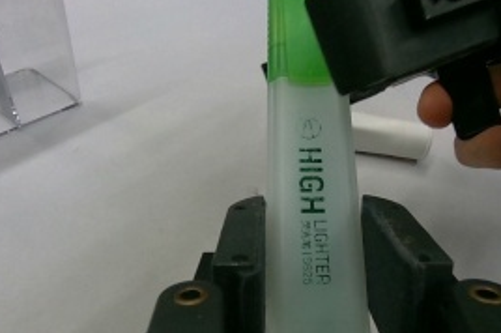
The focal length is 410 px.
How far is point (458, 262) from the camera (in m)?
0.218
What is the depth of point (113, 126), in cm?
25.1
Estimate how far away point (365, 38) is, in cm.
8.9
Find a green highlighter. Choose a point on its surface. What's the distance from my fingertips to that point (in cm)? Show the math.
Where the fingertips would meet: pixel (314, 229), depth ~ 11.4 cm
Green highlighter: pixel (316, 309), depth ~ 8.0 cm
Ahead = object depth - fingertip depth = 8.0 - 11.4 = -3.4 cm
Right of the fingertips ~ -0.2 cm
Down from the fingertips ~ 1.4 cm
Straight-line distance = sqrt(ahead**2 + right**2 + down**2) = sqrt((-3.4)**2 + (-0.2)**2 + 1.4**2) = 3.7 cm
